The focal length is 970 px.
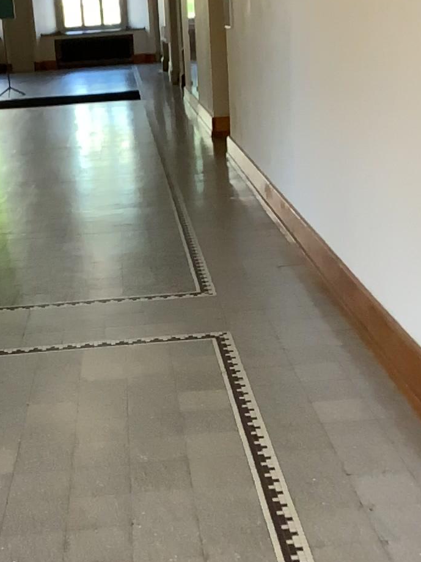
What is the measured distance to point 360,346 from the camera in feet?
14.2

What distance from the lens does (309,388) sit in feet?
12.7

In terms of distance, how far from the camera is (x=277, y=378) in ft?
13.1

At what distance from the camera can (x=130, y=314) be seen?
15.8ft

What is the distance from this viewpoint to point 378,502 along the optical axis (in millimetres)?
2977

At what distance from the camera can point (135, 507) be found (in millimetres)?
3008

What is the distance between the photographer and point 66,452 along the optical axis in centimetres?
340

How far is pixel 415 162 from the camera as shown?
345 cm

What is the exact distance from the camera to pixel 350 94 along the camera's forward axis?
4241mm
